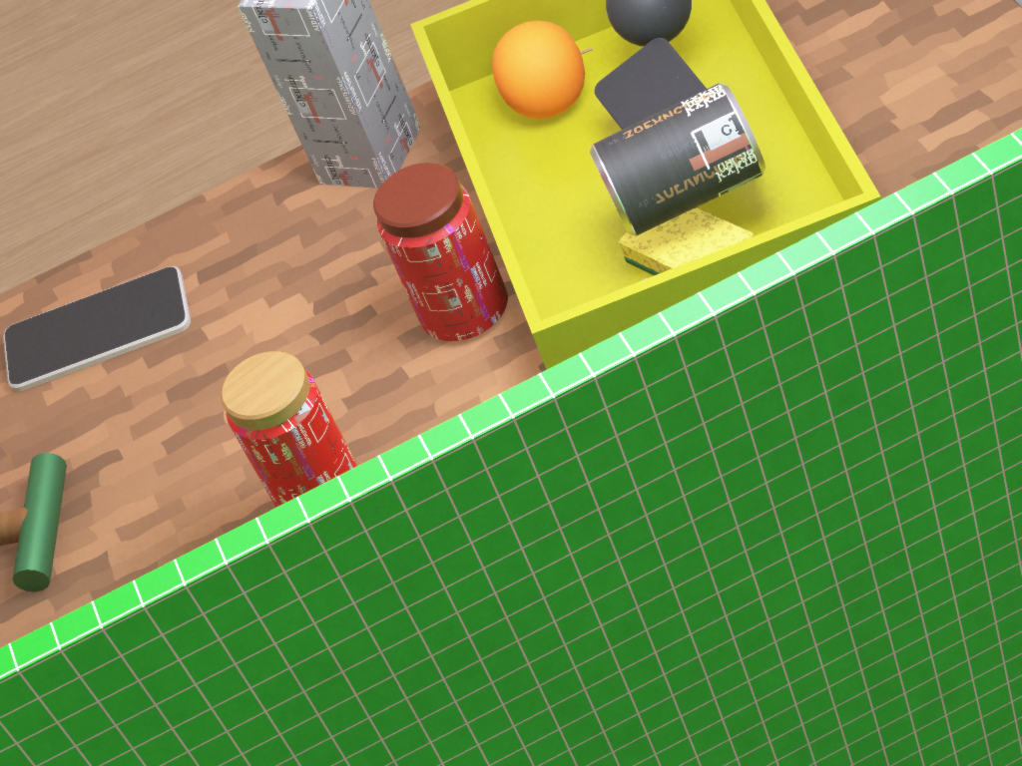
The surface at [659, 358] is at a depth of 1.22 m.
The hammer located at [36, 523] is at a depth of 1.68 m.
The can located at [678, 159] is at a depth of 1.63 m.
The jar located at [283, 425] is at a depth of 1.54 m.
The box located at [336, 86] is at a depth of 1.78 m.
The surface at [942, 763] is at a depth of 1.59 m.
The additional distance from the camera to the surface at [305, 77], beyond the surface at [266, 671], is 0.52 m.
